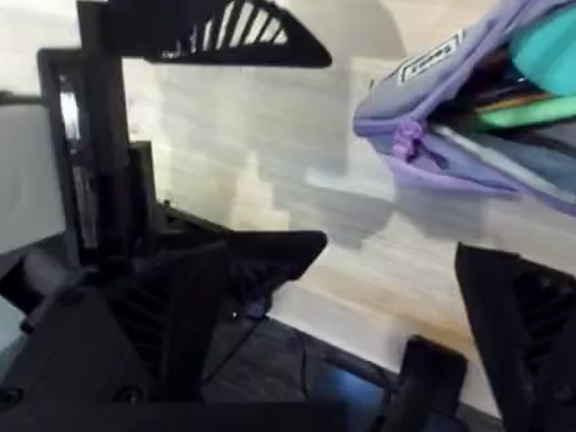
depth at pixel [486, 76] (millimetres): 248
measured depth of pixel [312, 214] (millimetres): 383
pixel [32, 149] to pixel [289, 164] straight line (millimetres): 194
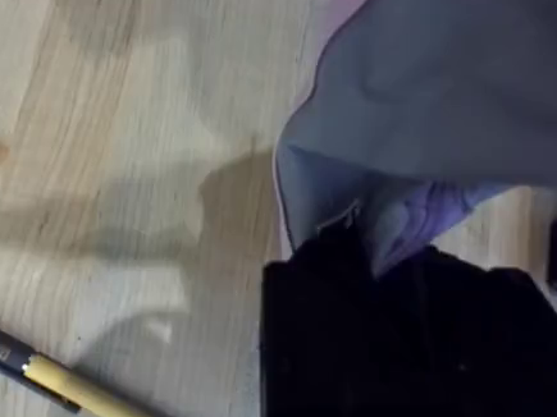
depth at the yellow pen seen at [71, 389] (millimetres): 209
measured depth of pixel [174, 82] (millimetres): 251
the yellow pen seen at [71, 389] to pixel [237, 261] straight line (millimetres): 99
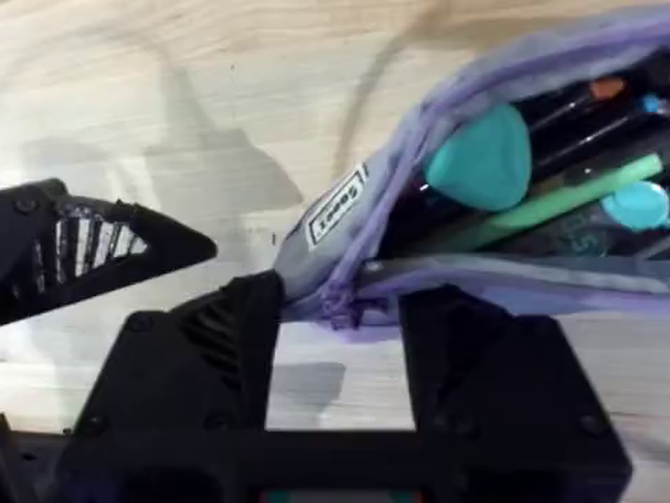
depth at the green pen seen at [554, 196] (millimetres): 191
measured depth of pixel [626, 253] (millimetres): 196
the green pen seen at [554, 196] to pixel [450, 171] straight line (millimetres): 40
